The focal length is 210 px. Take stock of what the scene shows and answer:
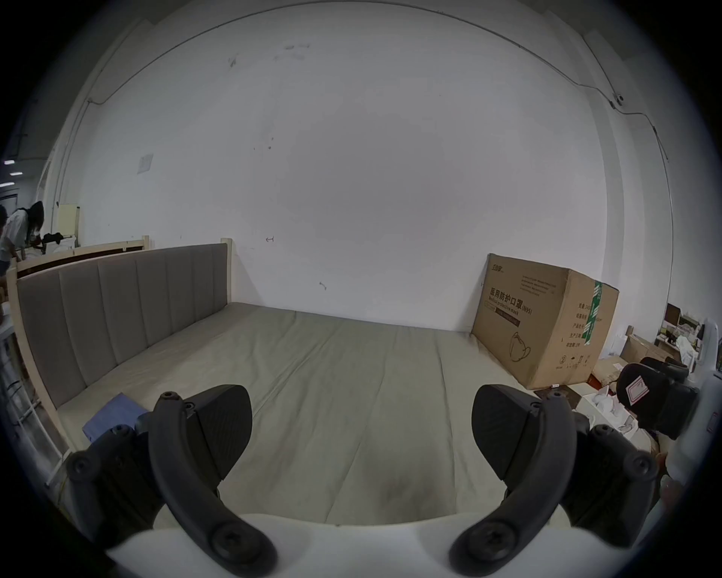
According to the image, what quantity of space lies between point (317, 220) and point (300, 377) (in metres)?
0.806

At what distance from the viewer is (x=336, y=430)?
0.437 m

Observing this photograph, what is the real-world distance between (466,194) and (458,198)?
0.193 ft

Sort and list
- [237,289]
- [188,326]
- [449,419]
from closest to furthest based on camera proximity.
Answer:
1. [449,419]
2. [188,326]
3. [237,289]

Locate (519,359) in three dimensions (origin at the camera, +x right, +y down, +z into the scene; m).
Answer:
(0.686, 0.304, 0.736)

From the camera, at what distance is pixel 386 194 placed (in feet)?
3.491

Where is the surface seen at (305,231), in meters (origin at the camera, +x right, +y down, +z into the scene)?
(-0.301, -0.315, 1.111)

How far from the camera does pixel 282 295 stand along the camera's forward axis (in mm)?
1189

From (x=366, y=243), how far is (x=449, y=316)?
2.149ft

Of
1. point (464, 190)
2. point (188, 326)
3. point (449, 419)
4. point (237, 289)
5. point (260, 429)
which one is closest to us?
point (260, 429)

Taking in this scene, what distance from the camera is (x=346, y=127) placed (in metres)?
0.973

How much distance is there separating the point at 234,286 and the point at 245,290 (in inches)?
3.12

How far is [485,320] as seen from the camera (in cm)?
108.4

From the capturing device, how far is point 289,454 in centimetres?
34.4

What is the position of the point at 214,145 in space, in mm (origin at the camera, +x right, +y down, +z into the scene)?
(-960, -945, 968)

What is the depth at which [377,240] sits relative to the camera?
1.120 metres

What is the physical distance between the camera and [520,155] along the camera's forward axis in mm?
957

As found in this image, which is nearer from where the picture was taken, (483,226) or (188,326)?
(188,326)

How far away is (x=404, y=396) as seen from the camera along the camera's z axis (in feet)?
1.952

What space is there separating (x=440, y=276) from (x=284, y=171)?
3.497ft

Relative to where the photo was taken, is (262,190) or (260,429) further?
(262,190)

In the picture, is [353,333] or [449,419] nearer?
[449,419]

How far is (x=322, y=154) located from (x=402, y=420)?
1250 mm
